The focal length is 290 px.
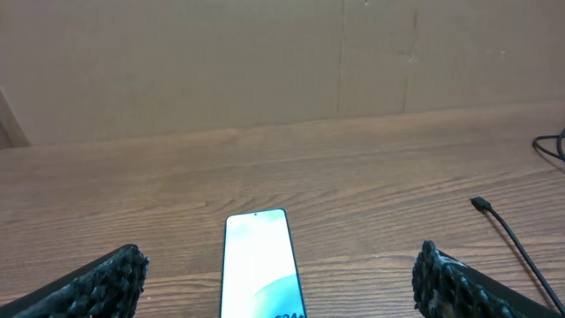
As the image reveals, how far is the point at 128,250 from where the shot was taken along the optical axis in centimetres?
8.7

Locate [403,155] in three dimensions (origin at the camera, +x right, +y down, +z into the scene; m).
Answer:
(0.200, -0.008, 0.479)

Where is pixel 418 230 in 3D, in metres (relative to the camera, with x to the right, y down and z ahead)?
(0.157, 0.082, 0.330)

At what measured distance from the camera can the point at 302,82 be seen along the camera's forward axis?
0.59 m

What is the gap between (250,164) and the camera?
19.16 inches

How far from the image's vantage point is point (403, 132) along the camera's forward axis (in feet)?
1.81

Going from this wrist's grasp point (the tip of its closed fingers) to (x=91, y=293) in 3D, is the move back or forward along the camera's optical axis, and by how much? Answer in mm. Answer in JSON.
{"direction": "back", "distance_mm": 25}

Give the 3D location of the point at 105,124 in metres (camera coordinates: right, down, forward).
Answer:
(-0.380, -0.074, 0.609)

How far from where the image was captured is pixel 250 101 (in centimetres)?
60.5

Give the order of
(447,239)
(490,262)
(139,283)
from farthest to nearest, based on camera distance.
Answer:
(447,239) > (490,262) > (139,283)

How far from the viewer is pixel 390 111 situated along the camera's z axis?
637mm

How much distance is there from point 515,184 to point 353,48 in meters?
0.36

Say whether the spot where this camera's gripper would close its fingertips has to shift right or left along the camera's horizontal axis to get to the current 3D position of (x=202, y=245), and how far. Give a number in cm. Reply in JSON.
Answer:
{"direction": "left", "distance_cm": 9.3}

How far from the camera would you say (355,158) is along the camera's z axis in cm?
48.1

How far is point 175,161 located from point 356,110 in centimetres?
38.9

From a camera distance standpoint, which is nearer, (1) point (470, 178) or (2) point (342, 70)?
(1) point (470, 178)

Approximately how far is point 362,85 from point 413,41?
0.418 ft

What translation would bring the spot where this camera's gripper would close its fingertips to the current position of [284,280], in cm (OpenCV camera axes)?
(0.2, 8.2, 17.9)

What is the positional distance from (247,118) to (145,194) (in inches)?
10.75

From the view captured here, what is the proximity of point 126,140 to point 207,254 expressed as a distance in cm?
41.2

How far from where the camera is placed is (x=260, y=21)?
53.5 centimetres

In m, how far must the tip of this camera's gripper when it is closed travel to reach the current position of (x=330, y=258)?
0.23

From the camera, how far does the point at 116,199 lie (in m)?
0.43

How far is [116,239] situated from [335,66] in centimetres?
48.5

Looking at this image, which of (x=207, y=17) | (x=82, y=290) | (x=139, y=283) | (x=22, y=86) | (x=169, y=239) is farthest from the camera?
(x=22, y=86)

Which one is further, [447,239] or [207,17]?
[207,17]
